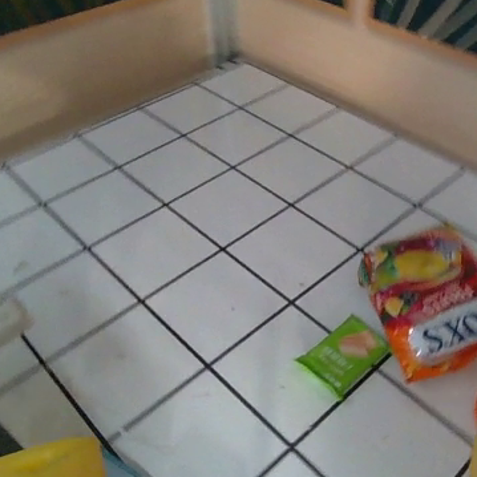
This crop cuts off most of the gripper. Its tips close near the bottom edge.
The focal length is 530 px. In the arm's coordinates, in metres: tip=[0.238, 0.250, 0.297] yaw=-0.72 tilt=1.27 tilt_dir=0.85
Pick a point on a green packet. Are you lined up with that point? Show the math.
Green packet: pixel (347, 354)
Where the gripper would land if lowered straight down: below the image
Error right in the image ≈ 0.057 m
Error up in the image ≈ 0.219 m
Image right, in the arm's axes = (cos(yaw), sin(yaw)) = (cos(-0.72), sin(-0.72)) = (0.752, -0.659)
Image up, in the arm's axes = (-sin(yaw), cos(yaw)) = (0.659, 0.752)
Move = error right · image right + error up · image up = 0.057 · (0.752, -0.659) + 0.219 · (0.659, 0.752) = (0.187, 0.127) m
Target = tip + move = (0.238, 0.250) + (0.187, 0.127) = (0.425, 0.377) m
Distance to move = √(0.187² + 0.127²) = 0.226 m
Lined up (within 0.02 m)? 0.226 ≥ 0.02, so no
